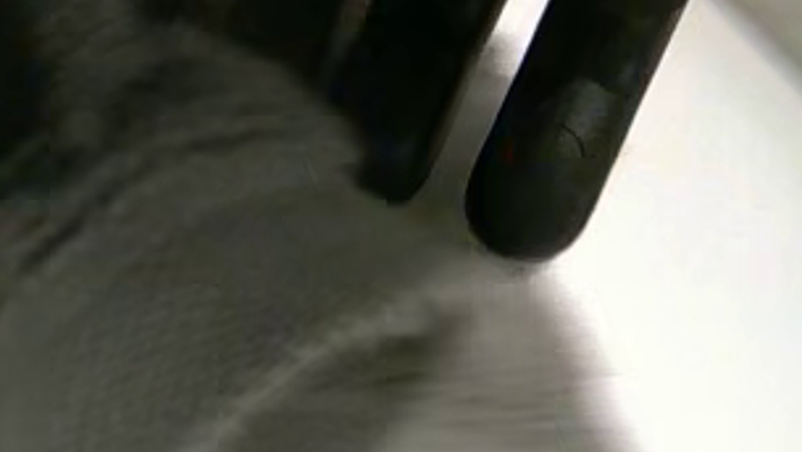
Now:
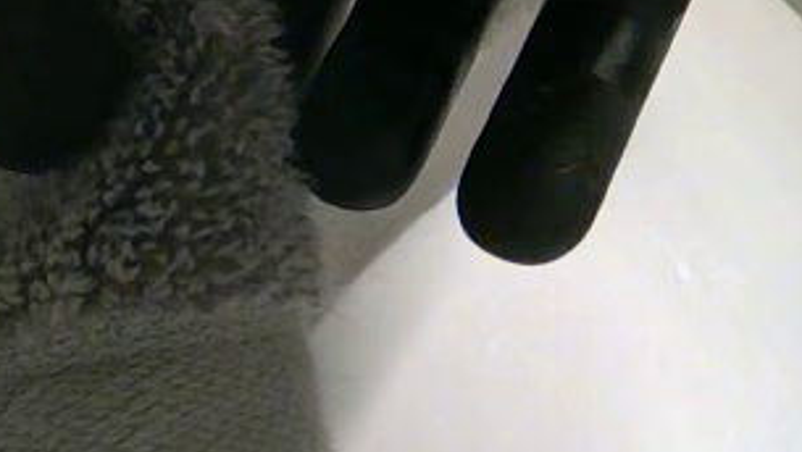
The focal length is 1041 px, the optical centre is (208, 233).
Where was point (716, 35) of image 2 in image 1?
out of view
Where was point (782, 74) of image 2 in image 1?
out of view
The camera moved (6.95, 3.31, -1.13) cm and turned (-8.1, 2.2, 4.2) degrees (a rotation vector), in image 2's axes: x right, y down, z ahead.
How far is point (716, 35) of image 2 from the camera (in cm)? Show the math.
In image 1: out of view, so can't triangulate
Estimated depth ≈ 50.5 cm
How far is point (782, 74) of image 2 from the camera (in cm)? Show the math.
In image 1: out of view, so can't triangulate
Estimated depth ≈ 51.7 cm
